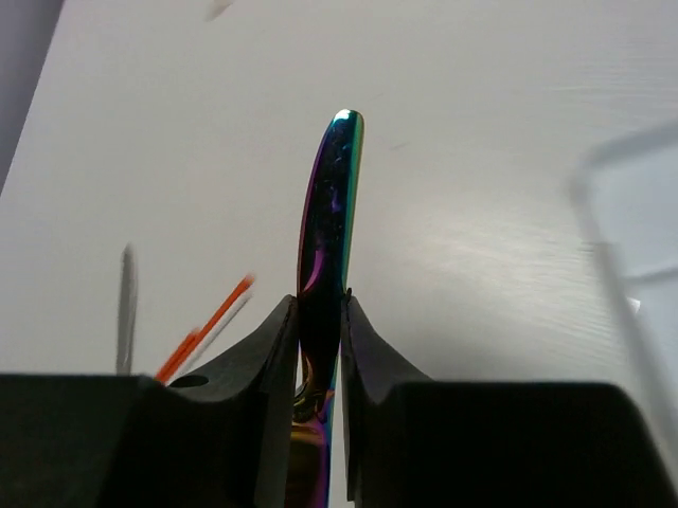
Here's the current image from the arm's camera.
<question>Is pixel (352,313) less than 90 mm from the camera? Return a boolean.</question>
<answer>false</answer>
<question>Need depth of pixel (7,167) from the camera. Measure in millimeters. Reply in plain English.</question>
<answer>Pixel (7,167) lies at roughly 535 mm from the camera.</answer>
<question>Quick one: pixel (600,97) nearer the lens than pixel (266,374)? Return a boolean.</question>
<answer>false</answer>
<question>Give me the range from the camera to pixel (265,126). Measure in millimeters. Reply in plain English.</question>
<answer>Seen from the camera, pixel (265,126) lies at a depth of 381 mm.</answer>
